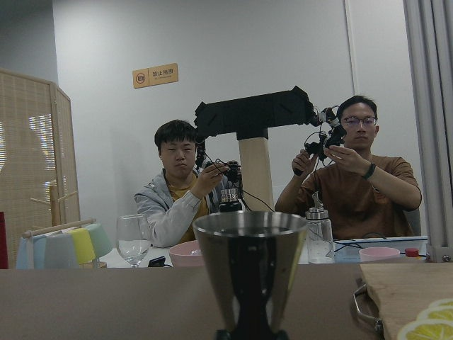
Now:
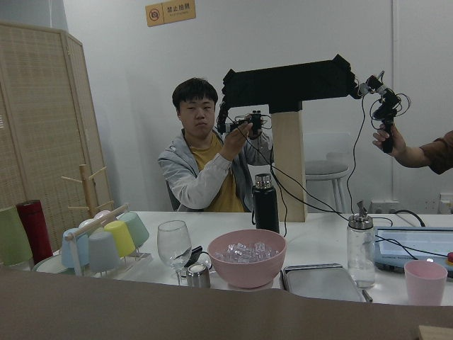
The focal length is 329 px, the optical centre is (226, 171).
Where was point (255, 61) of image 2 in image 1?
hidden
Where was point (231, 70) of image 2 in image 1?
[202, 102]
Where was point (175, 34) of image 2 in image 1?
[159, 95]
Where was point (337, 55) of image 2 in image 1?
[296, 86]
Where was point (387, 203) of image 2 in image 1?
hidden
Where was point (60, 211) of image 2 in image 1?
hidden
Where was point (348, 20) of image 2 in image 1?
[314, 83]
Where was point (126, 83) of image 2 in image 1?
[109, 139]
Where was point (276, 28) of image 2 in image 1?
[250, 90]
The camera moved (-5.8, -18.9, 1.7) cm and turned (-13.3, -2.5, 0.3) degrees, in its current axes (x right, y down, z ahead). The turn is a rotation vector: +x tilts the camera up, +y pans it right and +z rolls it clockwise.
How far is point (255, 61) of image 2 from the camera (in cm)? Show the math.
In image 1: hidden, so can't triangulate
Estimated depth ≈ 232.3 cm
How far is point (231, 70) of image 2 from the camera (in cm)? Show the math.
In image 1: (202, 102)
Lens distortion: small
Corrected for the turn = (202, 102) rotated by (13.3, 2.5, -0.3) degrees = (215, 17)
Shift in y = 17 − 70 = -53 px
Pixels from centre = 17 − 171 = -154 px
Depth = (focal length × move down − pixels from centre × move ahead) ÷ shift = (329 × (-18.9) − (-154) × 1.7) ÷ (-53) = (-6218.1 − (-261.8)) ÷ (-53) = -5956.3 ÷ (-53) = 112.4 cm
